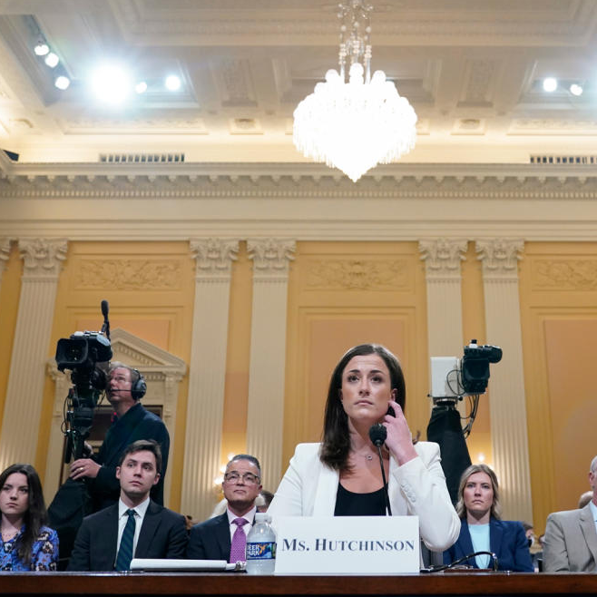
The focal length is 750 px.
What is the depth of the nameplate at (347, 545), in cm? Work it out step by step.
Edges: (276, 545), (420, 545)
Real size ≈ 32.2 cm
Apparent size = 420 − 276 = 144 px
Depth = focal length × real size / apparent size = 750 × 32.2 / 144 = 167.7 cm
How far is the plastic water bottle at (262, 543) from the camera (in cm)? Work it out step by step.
Edges: (262, 512), (260, 574)
Real size ≈ 15.9 cm
Apparent size = √((262 − 260)² + (574 − 512)²) = 62 px
Depth = focal length × real size / apparent size = 750 × 15.9 / 62 = 192.3 cm
